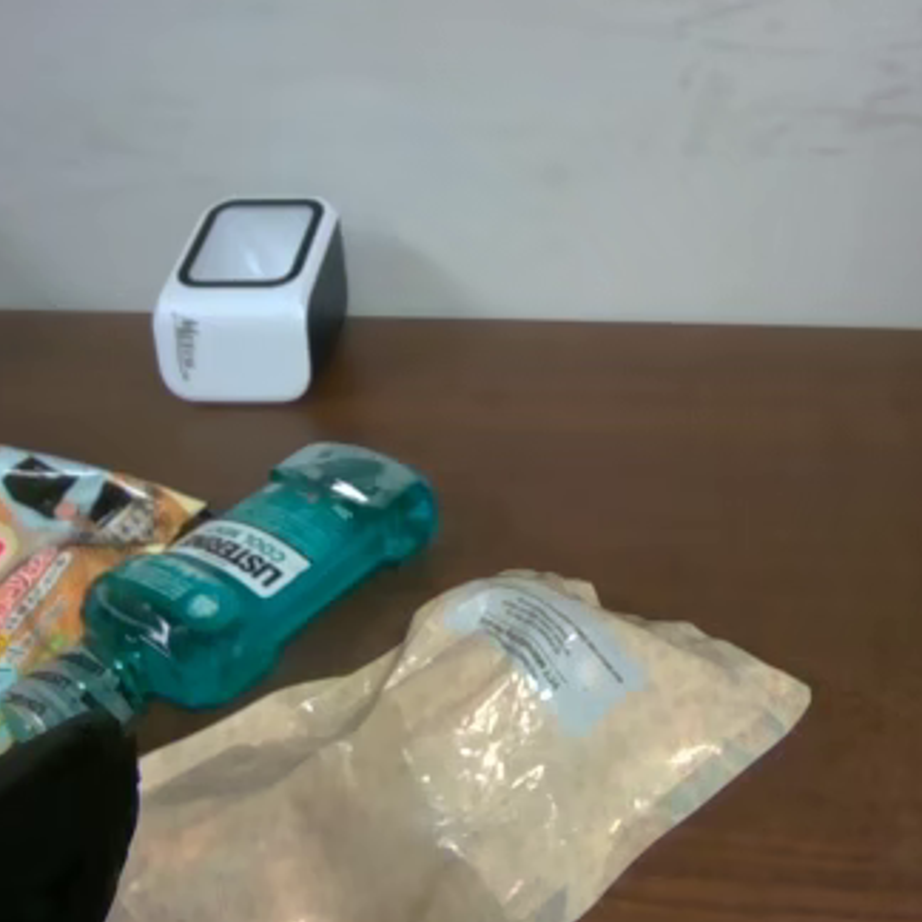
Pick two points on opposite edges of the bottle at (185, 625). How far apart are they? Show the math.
True size ≈ 17.3 cm
Edges: (11, 735), (421, 477)
Size in the image = √((421 - 11)² + (735 - 477)²) = 484 px
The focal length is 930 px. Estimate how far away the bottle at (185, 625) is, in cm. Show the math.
Distance from the camera = focal length × true size / size in the image = 930 × 17.3 / 484 = 33.2 cm
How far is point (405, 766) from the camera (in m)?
0.261
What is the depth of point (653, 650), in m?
0.295
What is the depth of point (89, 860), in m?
0.087
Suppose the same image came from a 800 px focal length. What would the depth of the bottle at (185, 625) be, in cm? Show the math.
Distance from the camera = focal length × true size / size in the image = 800 × 17.3 / 484 = 28.6 cm
